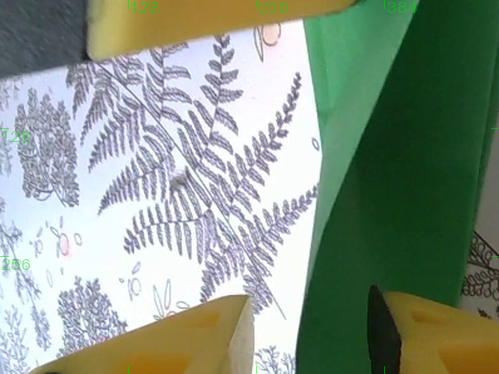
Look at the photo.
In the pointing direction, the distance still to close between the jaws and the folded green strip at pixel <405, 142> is 2.2cm.
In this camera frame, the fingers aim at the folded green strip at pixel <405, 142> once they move up.
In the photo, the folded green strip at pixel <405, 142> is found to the right of the gripper.
